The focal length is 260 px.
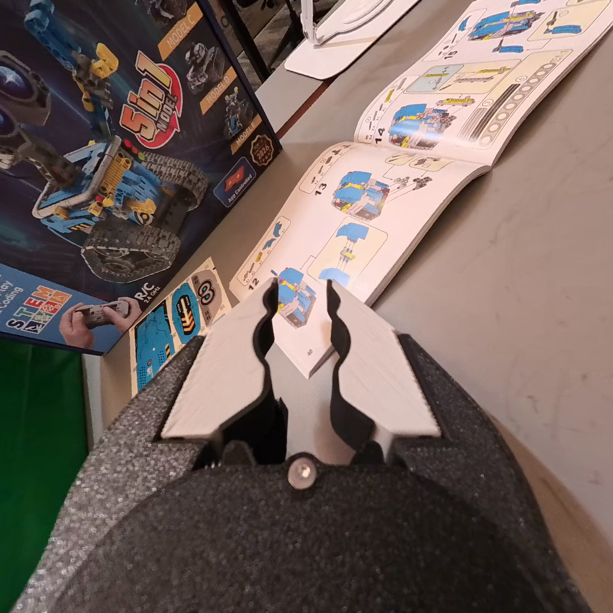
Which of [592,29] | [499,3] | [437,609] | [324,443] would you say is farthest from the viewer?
[499,3]

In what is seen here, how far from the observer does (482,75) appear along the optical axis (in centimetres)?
19.1

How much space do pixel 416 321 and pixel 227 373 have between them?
116 mm

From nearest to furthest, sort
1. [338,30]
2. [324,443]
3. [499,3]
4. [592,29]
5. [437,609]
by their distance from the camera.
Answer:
[437,609], [324,443], [592,29], [499,3], [338,30]

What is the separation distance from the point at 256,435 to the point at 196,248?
275mm

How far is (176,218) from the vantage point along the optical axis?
0.269 metres

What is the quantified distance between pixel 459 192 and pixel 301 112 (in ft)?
0.829

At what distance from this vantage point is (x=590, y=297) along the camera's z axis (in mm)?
119

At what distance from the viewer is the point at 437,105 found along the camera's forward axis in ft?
0.643

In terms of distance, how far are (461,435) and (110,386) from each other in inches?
12.71

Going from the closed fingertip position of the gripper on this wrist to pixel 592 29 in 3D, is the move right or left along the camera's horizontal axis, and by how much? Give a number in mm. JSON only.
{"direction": "right", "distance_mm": 192}

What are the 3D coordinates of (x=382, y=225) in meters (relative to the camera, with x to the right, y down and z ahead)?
(0.051, -0.054, 0.172)

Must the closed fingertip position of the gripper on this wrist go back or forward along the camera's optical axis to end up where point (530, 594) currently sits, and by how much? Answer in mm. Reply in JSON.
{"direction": "back", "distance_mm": 115}

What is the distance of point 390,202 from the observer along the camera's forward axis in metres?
0.174

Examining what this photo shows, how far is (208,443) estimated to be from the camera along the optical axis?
2.39 inches

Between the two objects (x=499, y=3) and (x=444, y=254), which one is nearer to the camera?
(x=444, y=254)

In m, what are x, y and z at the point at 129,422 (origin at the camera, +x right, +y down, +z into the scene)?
(-0.044, 0.029, 0.064)

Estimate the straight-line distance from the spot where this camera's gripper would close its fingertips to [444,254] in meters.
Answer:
0.088

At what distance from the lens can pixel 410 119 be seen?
20.6 cm

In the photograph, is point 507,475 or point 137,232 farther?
point 137,232

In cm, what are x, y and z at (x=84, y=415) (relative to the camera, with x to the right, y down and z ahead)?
(-23.1, 11.3, 26.8)

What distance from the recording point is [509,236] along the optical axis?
0.482ft

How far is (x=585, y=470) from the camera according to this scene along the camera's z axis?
9.8 centimetres

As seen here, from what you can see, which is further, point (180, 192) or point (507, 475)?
point (180, 192)

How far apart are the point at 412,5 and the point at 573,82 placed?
248mm

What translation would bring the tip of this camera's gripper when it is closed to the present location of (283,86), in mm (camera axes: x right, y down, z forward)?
(-35, -312, 229)

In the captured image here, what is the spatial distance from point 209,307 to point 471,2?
1.293ft
